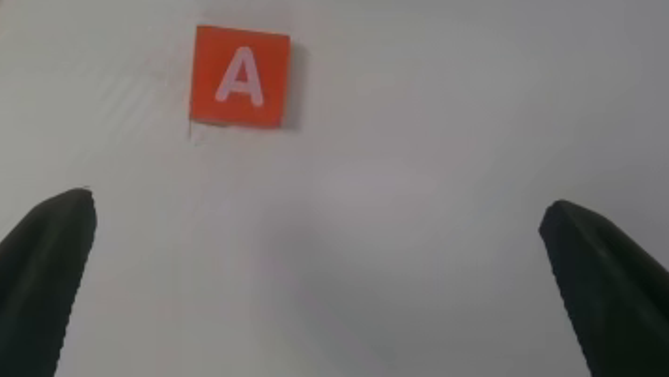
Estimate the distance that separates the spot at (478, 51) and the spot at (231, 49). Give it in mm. about 89 mm
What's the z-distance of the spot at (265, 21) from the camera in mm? about 212 mm
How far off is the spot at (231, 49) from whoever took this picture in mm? about 195 mm
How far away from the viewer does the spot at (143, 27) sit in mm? about 205 mm
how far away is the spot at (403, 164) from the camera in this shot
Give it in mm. about 223 mm
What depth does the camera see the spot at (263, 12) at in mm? about 212 mm
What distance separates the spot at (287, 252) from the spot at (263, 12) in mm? about 83 mm
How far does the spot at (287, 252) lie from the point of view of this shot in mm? about 217 mm
